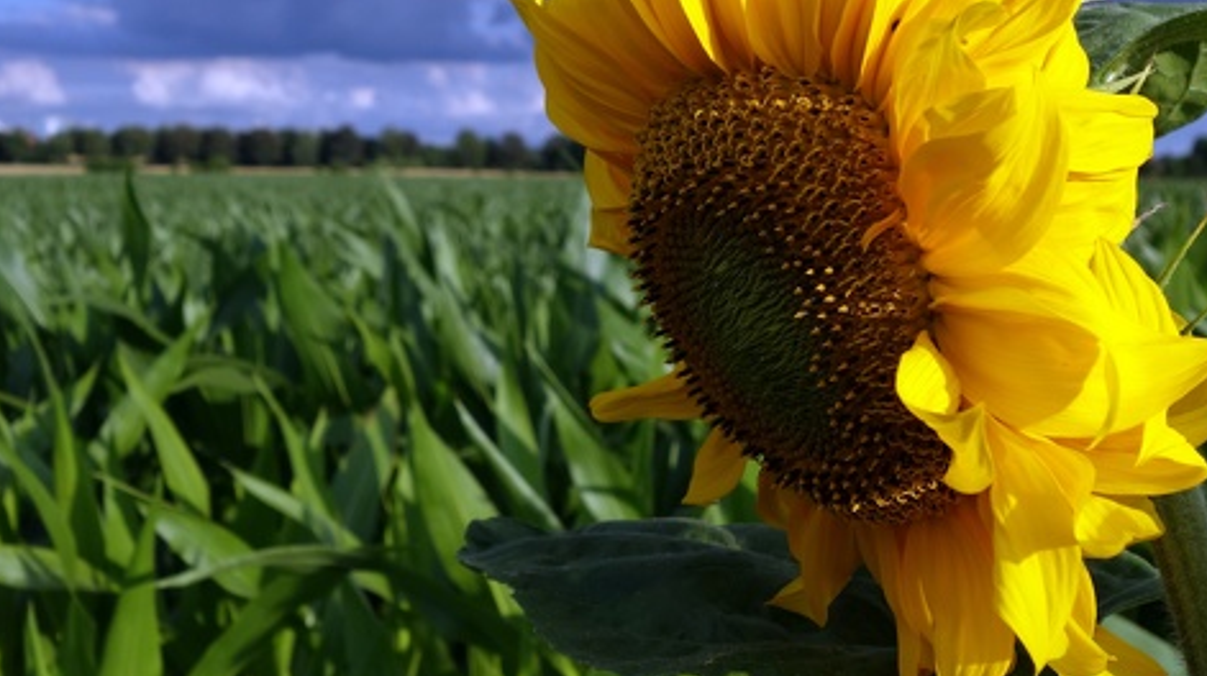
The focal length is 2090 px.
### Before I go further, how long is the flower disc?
roughly 0.117 m

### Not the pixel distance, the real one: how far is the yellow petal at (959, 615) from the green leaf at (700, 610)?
roughly 0.074 m

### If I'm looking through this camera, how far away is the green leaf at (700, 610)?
roughly 0.566 m

